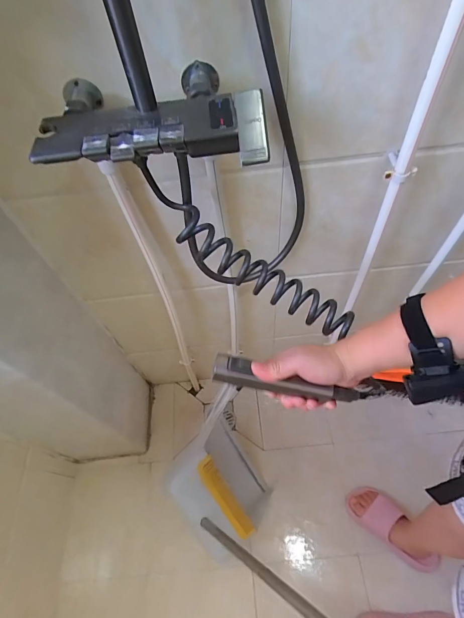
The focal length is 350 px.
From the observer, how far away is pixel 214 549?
38.05 inches

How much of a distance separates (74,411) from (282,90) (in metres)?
0.718

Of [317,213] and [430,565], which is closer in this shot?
[317,213]

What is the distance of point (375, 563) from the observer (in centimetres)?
98.7

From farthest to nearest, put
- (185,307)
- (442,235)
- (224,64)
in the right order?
(185,307)
(442,235)
(224,64)

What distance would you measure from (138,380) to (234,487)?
1.507ft

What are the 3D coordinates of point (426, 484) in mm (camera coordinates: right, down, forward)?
(595, 538, 1088)

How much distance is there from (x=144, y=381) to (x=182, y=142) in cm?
99.8

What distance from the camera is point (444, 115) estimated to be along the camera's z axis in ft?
1.619

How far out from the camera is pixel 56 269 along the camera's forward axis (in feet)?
2.300

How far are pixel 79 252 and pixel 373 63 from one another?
56.4cm

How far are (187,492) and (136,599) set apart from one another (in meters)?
0.383

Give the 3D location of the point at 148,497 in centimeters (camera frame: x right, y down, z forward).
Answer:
(-26.6, 60.3, 113.4)

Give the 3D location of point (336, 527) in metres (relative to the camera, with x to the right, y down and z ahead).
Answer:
(0.309, 0.650, 1.054)

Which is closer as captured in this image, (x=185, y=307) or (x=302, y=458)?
(x=185, y=307)

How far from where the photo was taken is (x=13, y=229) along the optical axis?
62.0cm

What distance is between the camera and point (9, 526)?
0.921 m

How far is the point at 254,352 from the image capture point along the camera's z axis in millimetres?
1099

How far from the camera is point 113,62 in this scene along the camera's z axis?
1.367 ft

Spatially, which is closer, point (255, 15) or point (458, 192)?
point (255, 15)

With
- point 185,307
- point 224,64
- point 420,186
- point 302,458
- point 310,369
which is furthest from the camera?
point 302,458

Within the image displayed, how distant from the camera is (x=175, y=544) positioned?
1035 millimetres

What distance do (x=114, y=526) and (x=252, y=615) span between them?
0.468 m
